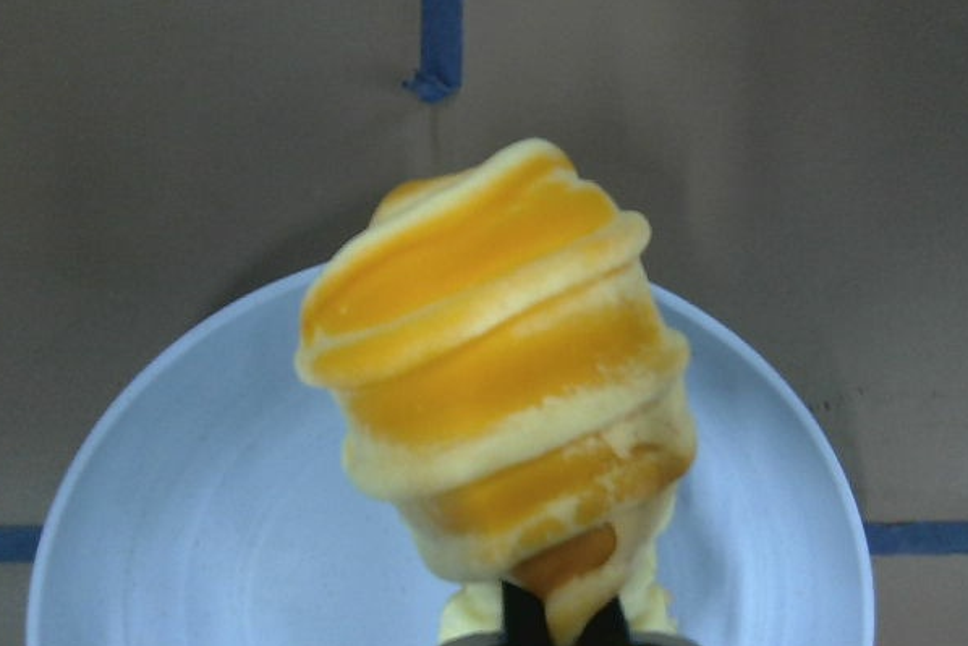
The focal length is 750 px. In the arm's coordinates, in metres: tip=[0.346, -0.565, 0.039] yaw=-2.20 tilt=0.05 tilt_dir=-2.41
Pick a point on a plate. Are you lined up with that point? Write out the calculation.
Plate: at (216, 573)
Going straight down, the gripper lands at: (536, 533)
Error right in the image ≈ -0.083 m
Error up in the image ≈ -0.005 m
Image right, in the arm's axes = (cos(yaw), sin(yaw)) = (cos(-2.20), sin(-2.20)) = (-0.589, -0.808)
Image up, in the arm's axes = (-sin(yaw), cos(yaw)) = (0.808, -0.589)
Move = error right * image right + error up * image up = -0.083 * (-0.589, -0.808) + (-0.005) * (0.808, -0.589) = (0.045, 0.070) m
Target = tip + move = (0.346, -0.565) + (0.045, 0.070) = (0.391, -0.495) m
Length of the move = sqrt(0.045^2 + 0.070^2) = 0.083 m
Lined up (within 0.02 m)? 0.083 >= 0.02, so no
